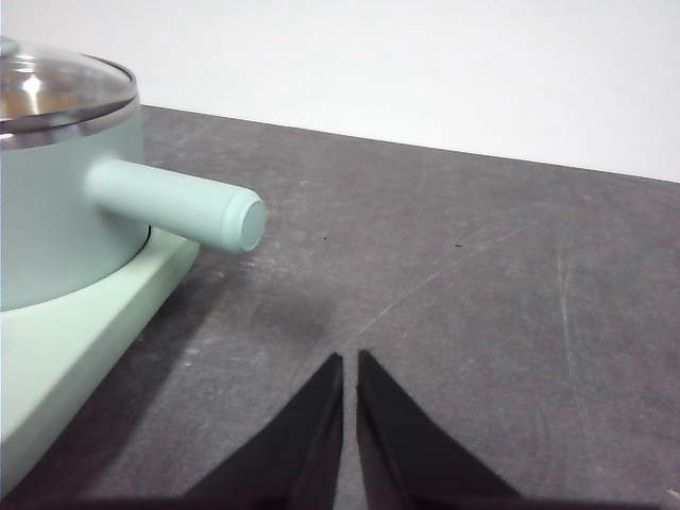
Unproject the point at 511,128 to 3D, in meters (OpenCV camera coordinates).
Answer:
(0.234, -0.180, 0.689)

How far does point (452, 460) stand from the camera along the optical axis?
7.4cm

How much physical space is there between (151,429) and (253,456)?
0.20 metres

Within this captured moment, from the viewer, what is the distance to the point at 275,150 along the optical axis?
2.062 ft

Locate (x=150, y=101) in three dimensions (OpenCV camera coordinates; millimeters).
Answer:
(-302, -233, 735)

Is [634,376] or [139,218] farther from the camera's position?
[634,376]

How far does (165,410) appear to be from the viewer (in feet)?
0.86

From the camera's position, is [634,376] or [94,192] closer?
[94,192]

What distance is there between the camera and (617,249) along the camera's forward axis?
1.612ft

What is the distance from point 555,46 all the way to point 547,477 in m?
0.57

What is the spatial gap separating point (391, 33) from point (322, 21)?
0.10 metres

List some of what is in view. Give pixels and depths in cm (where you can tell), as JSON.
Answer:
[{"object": "dark grey table", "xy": [478, 288], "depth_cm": 39.8}, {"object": "lid", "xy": [60, 91]}, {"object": "pot", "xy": [53, 213], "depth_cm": 22.5}]

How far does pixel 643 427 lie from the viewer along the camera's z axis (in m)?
0.29

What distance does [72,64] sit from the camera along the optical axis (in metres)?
0.29

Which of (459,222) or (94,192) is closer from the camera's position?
(94,192)

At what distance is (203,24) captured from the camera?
672mm

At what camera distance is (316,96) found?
0.70 m

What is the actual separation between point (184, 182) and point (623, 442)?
28.0 centimetres
